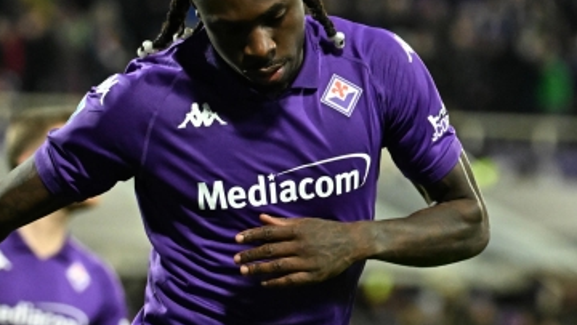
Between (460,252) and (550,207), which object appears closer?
(460,252)

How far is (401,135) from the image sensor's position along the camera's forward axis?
334 inches

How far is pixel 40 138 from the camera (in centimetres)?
1271

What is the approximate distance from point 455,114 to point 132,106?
112 ft

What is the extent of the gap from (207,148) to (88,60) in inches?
1249

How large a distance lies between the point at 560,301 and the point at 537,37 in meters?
5.83

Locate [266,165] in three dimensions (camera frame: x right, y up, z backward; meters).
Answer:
(-0.05, -0.01, -8.27)

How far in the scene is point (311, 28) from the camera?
859 cm

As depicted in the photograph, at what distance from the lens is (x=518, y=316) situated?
40.5m

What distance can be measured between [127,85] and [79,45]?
31784mm

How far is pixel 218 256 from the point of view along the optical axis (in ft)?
27.5

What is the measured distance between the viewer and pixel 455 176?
8587 mm

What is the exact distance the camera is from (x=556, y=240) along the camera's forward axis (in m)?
42.2

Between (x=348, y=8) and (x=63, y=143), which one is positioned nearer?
(x=63, y=143)

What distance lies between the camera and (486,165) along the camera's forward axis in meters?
38.4

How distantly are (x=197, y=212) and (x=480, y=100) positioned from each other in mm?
35090

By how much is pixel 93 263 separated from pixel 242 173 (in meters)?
4.98

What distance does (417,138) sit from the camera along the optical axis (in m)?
8.48

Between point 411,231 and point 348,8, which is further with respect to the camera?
point 348,8

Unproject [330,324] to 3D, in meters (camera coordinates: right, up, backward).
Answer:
(0.10, -0.39, -8.49)

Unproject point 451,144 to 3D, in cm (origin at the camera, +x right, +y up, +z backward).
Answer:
(40, 4, -860)
